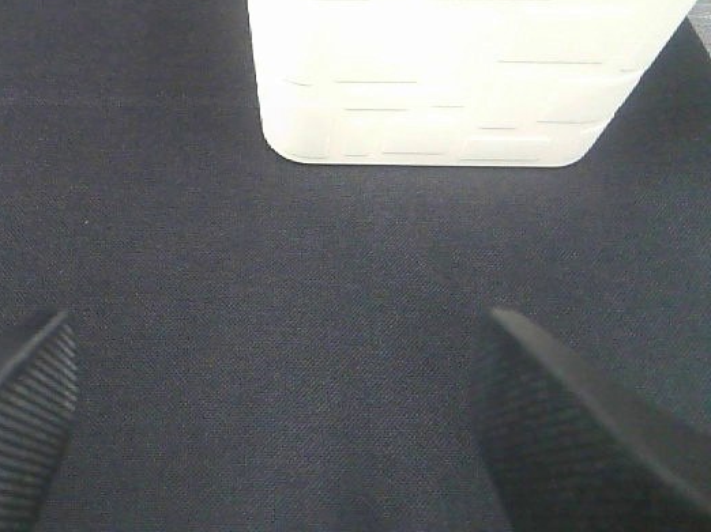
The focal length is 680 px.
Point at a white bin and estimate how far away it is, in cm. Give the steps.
Pixel: (440, 56)
Edge pixels: (249, 23), (680, 23)
Apparent size = 680 − 249 = 431 px
Actual size ≈ 20.1 cm
Distance from the camera = focal length × actual size / apparent size = 680 × 20.1 / 431 = 31.7 cm
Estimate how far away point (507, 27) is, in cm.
31.9
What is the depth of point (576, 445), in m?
0.085
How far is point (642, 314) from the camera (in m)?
0.356
